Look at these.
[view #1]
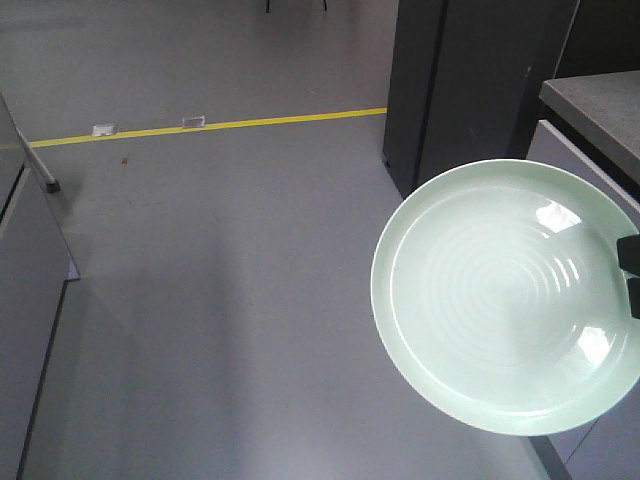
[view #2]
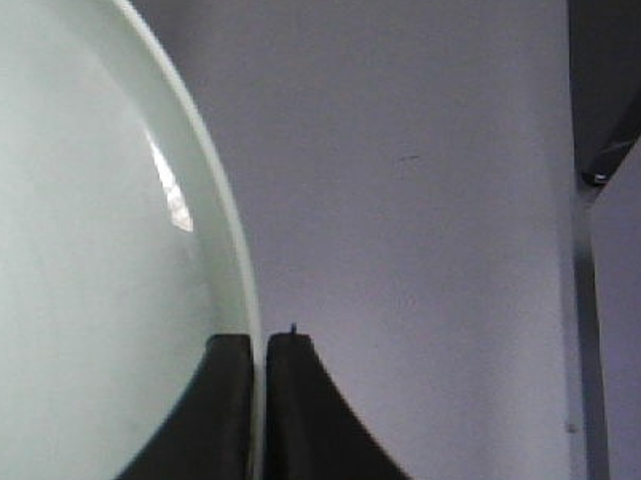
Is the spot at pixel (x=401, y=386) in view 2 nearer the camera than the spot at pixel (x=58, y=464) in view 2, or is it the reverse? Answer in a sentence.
It looks like the spot at pixel (x=58, y=464) in view 2 is nearer.
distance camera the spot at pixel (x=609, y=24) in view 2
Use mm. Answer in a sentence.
The depth is 1273 mm.
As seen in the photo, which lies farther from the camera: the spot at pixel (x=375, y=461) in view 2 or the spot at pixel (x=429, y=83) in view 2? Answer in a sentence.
The spot at pixel (x=429, y=83) in view 2 lies farther out.
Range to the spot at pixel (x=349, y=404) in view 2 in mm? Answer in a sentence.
It's roughly 1170 mm from the lens.
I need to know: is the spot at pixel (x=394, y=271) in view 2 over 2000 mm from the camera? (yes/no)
No.
